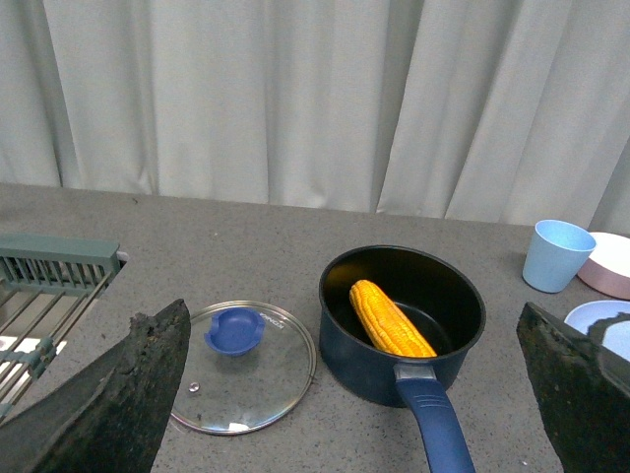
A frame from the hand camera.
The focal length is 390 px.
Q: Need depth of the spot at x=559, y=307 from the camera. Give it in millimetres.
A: 538
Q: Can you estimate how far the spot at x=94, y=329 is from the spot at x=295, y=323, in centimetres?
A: 23.5
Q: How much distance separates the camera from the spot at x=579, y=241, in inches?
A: 21.4
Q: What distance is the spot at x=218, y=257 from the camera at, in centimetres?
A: 58.2
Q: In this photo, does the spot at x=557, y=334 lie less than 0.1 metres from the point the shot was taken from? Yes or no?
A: yes
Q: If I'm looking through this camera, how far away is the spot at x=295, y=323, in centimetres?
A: 47.0
